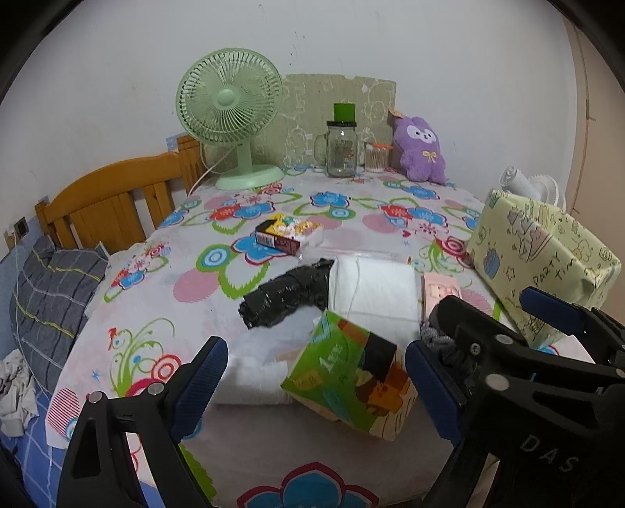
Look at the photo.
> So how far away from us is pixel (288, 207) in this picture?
39.9 cm.
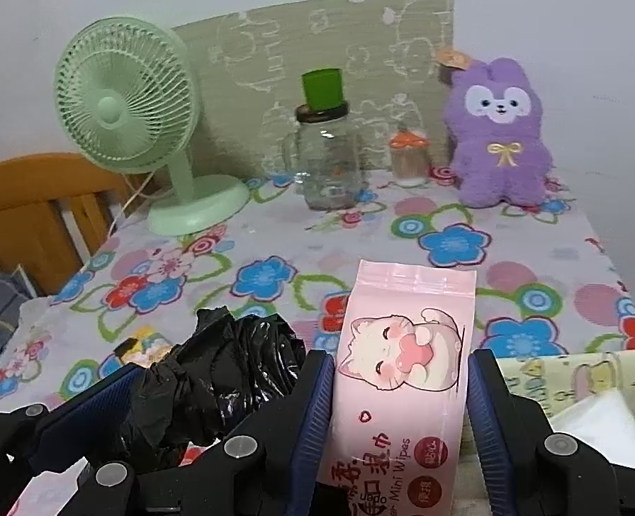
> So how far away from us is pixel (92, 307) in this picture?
50.4 cm.
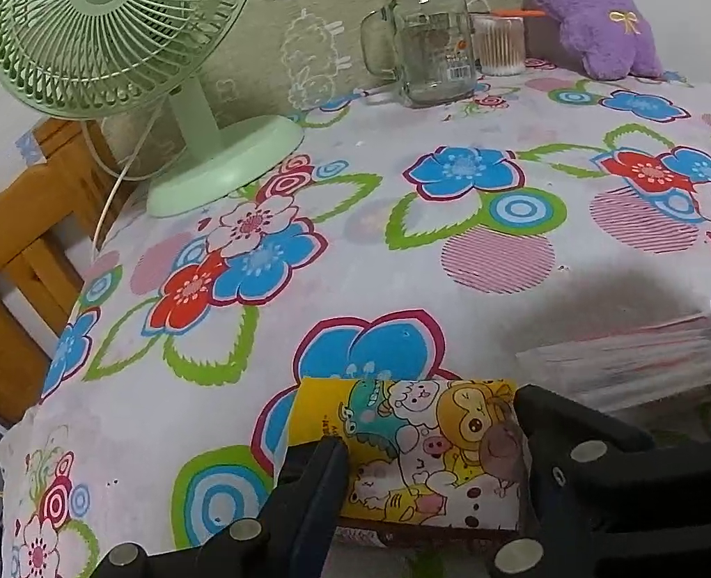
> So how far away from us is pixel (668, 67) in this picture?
51.6 cm.
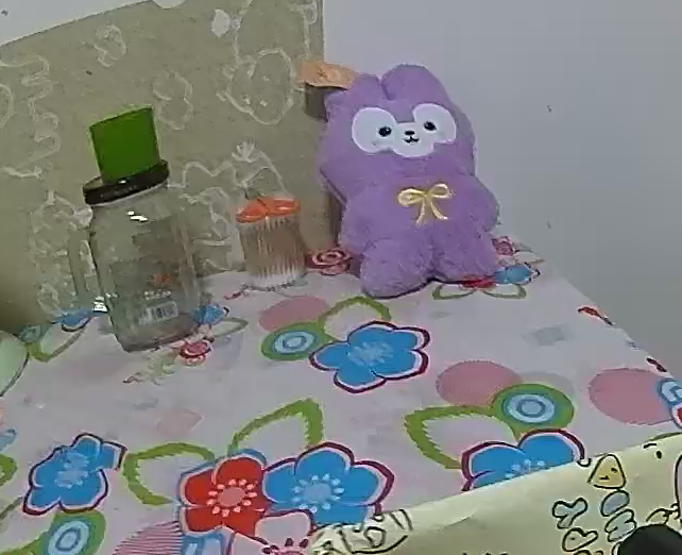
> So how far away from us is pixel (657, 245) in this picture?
73.2 cm.
